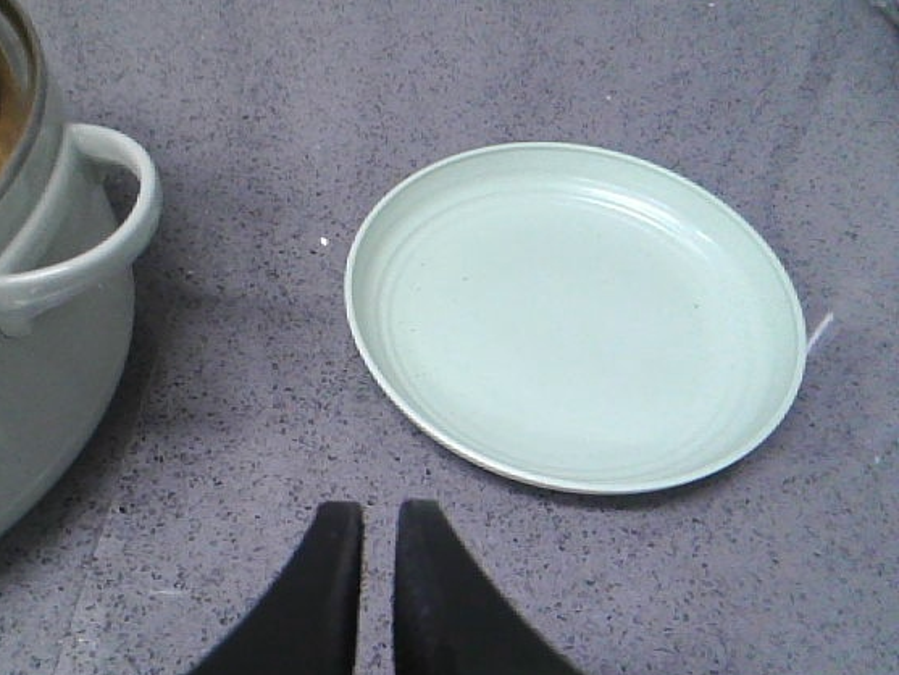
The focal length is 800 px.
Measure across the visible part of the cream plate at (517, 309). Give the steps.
Physical span ≈ 19.3 cm
Edges: (346, 285), (804, 351)
Span in the image = √((804 − 346)² + (351 − 285)²) = 463 px
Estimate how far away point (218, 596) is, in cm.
29.6
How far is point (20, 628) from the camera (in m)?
0.29
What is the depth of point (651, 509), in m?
0.32
